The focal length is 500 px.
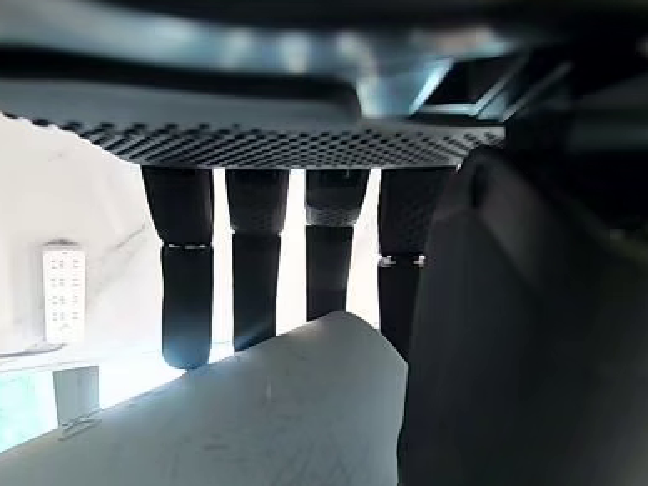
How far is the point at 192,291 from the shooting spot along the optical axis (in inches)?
5.56

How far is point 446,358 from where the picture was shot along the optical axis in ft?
0.21

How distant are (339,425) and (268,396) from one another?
20 millimetres

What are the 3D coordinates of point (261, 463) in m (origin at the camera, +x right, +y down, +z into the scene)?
(-0.015, 0.052, 0.110)

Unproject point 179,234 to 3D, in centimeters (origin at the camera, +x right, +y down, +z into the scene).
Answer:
(-3.9, -0.2, 13.2)

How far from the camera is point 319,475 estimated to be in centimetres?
10.9

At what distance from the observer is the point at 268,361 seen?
13.2 centimetres

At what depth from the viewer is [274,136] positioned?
0.235ft

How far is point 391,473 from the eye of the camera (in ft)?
0.36

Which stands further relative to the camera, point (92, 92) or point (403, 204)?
point (403, 204)

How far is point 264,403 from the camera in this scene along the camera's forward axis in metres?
0.12

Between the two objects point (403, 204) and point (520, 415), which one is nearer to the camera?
point (520, 415)

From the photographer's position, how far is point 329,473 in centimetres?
10.9

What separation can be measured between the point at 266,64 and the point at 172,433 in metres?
0.10

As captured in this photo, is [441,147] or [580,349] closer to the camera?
[580,349]

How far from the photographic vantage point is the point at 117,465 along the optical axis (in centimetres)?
11.0

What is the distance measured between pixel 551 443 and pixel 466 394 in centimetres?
1.1

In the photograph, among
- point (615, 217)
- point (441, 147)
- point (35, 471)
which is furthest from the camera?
point (35, 471)

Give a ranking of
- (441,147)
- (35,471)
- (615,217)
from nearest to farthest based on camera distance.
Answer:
(615,217) < (441,147) < (35,471)

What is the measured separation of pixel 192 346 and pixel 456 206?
0.11m

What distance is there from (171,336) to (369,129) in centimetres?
10.2

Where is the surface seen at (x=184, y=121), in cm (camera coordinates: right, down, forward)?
(-1.8, -1.6, 6.5)
